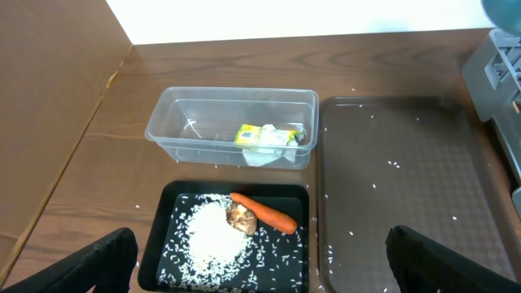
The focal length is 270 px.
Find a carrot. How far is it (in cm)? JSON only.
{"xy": [269, 215], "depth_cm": 45.7}
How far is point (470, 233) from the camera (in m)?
0.42
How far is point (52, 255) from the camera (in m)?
0.49
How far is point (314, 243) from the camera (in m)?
0.45
